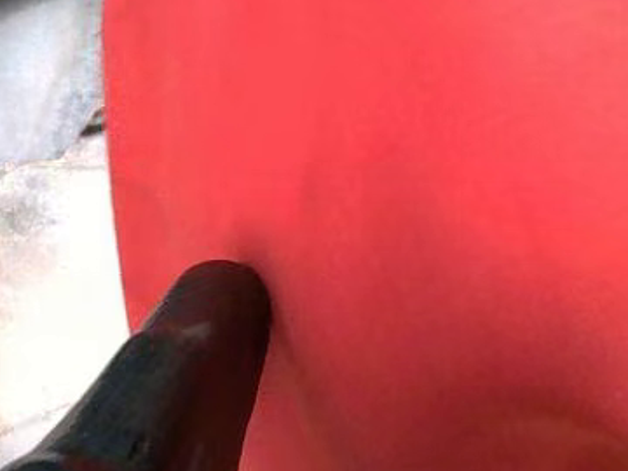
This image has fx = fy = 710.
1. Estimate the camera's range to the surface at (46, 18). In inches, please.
approximately 33.4 inches
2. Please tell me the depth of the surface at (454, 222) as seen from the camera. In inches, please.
approximately 2.7 inches
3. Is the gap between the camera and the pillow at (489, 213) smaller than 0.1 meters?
yes
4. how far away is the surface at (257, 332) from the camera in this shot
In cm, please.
approximately 8.4 centimeters
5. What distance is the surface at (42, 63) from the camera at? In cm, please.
approximately 82.0 centimeters
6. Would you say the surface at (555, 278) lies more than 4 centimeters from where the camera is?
yes
